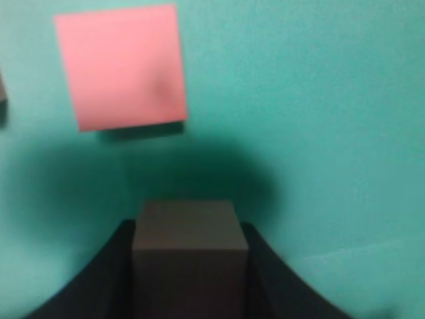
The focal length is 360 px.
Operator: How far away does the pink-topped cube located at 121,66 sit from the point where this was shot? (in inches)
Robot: Maybe 4.0 inches.
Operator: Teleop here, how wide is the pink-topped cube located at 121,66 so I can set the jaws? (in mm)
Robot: Somewhere near 32 millimeters.
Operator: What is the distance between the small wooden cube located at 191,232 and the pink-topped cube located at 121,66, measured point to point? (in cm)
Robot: That's roughly 5.1 centimeters.
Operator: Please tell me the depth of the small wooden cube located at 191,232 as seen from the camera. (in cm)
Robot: Roughly 10.5 centimeters from the viewpoint.
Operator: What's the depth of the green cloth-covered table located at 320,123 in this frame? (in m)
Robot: Its depth is about 0.142 meters.
